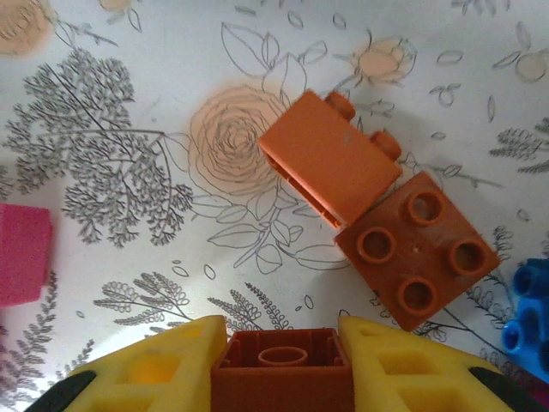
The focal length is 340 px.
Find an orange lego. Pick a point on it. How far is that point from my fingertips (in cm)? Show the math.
Where the fingertips would meet: at (281, 333), depth ≈ 9.3 cm
Orange lego: at (414, 248), depth ≈ 8.9 cm
Ahead = object depth − fingertip depth = 8.9 − 9.3 = -0.4 cm
Right of the fingertips ≈ 3.6 cm
Down from the fingertips ≈ -2.4 cm
Total distance = √(ahead² + right² + down²) = √((-0.4)² + 3.6² + (-2.4)²) = 4.3 cm
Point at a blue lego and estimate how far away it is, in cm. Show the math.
Position in the image: (525, 335)
Opposite edges: (525, 264), (525, 368)
Size in the image = 368 − 264 = 104 px
True size ≈ 2.8 cm
Depth = focal length × true size ÷ size in the image = 340 × 2.8 ÷ 104 = 9.2 cm
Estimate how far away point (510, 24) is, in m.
0.111
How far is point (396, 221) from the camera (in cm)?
9.1
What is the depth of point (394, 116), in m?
0.112
